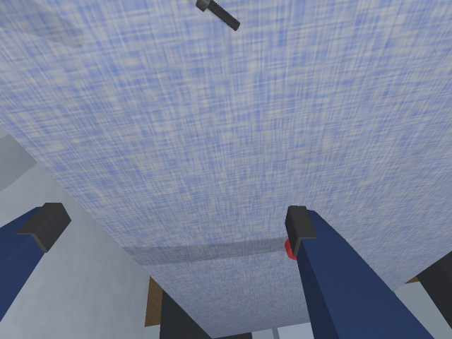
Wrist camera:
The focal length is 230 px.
**Which is closer to the hand's fingertips, pixel 10,116 or the bolt near 218,13?**
The bolt near 218,13.

**how far do the fingers have to go forward to get to pixel 311,74
Roughly is fine. Don't use digits.**
One hundred thirty-five millimetres.

**How far do the fingertips need to slide left or right to match up with pixel 311,74? Roughly is fine. Don't use digits.**
Right eighty-six millimetres.

